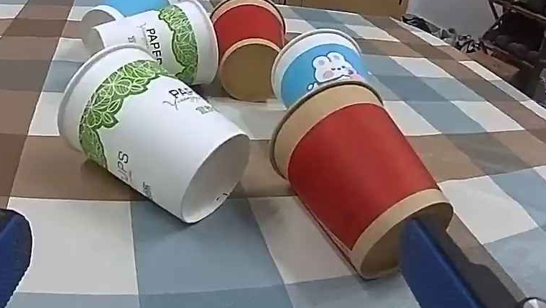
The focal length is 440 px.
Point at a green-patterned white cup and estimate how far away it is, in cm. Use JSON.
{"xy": [139, 122], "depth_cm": 23.5}
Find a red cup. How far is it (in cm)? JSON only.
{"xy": [339, 148], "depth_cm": 22.7}
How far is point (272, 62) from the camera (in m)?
0.393
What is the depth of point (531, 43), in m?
2.067
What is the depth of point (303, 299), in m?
0.204
